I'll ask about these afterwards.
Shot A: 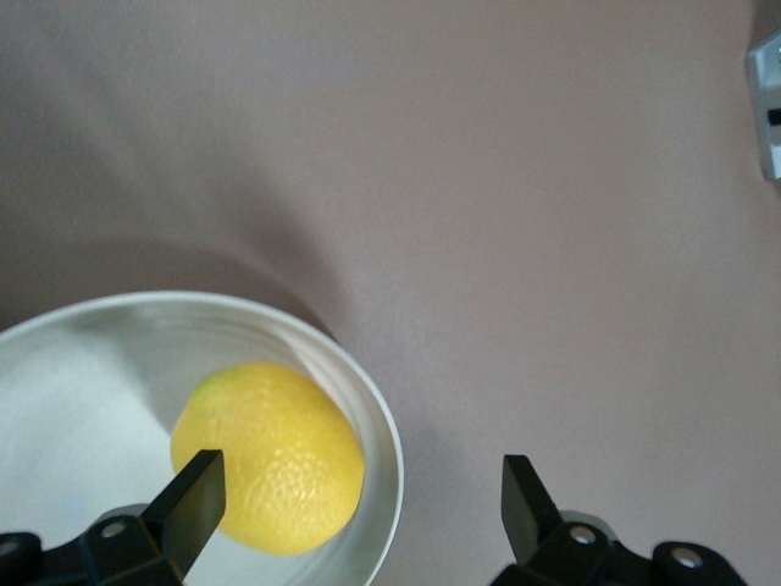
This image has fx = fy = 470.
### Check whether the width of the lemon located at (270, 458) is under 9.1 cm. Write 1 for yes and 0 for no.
1

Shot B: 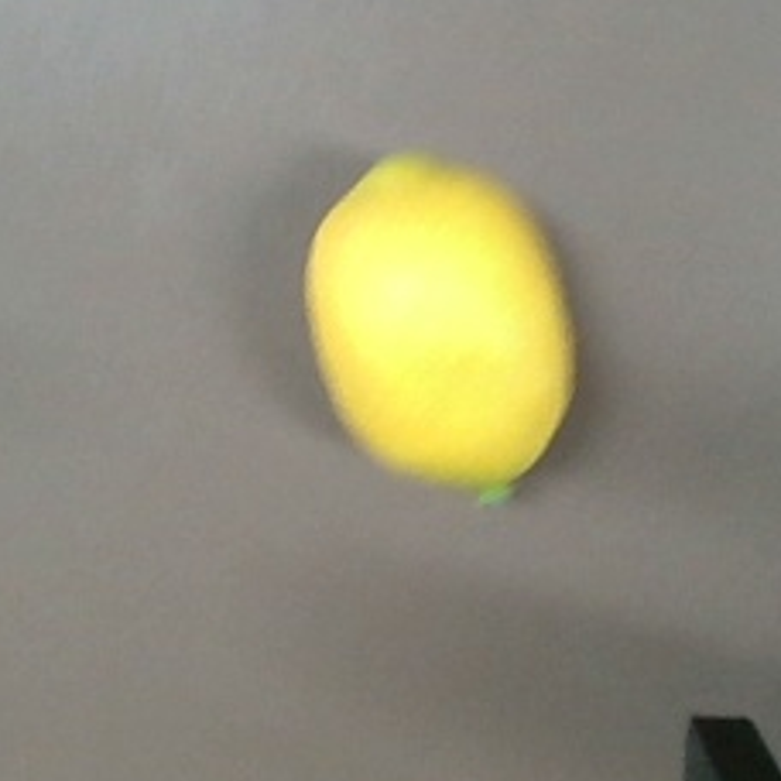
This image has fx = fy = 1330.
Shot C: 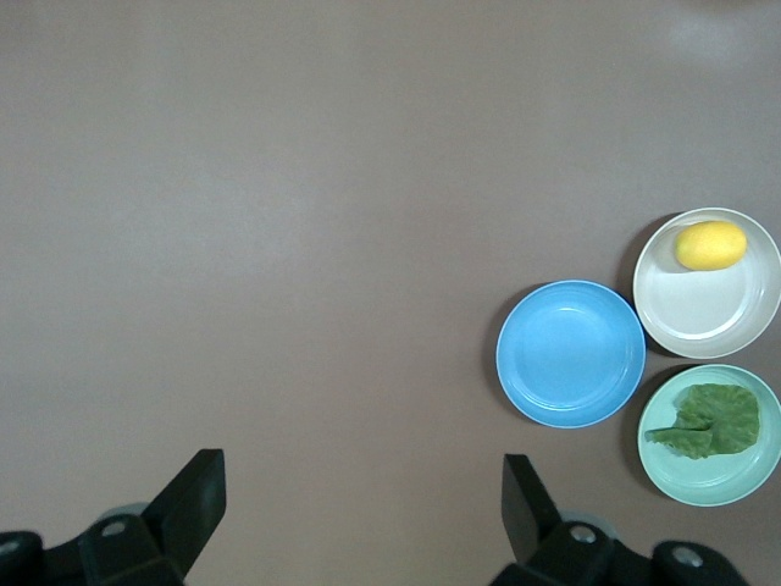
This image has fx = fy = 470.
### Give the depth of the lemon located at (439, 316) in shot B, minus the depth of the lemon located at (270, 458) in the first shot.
16.5 cm

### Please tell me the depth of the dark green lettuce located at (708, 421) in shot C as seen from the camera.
about 61.5 cm

